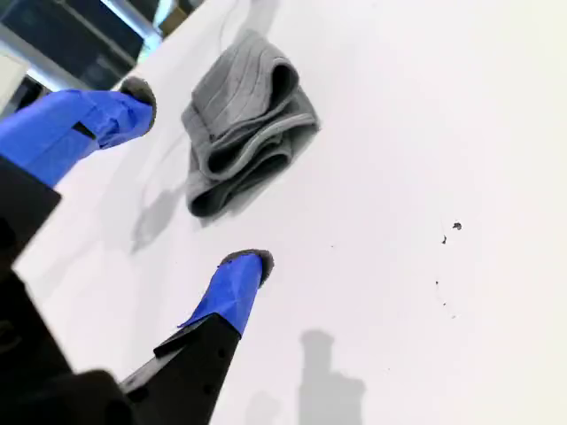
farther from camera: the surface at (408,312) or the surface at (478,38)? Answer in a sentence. Between the surface at (408,312) and the surface at (478,38), the object deeper in the scene is the surface at (478,38).
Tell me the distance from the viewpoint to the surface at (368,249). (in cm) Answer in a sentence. The surface at (368,249) has a depth from the camera of 19.2cm.
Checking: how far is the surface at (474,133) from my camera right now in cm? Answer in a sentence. Relative to the camera, the surface at (474,133) sits at a depth of 18.9cm.
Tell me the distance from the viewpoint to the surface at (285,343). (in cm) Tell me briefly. Measured from the camera, the surface at (285,343) is 18.9cm away.
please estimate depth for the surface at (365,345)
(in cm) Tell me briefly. From the lens, the surface at (365,345) is about 17.2cm away.
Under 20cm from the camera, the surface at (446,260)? Yep
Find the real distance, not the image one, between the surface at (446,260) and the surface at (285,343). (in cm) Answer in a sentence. The segment joining the surface at (446,260) and the surface at (285,343) has a length of 8.2cm.
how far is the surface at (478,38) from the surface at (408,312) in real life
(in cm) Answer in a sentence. The surface at (408,312) and the surface at (478,38) sit about 14.8cm from each other.
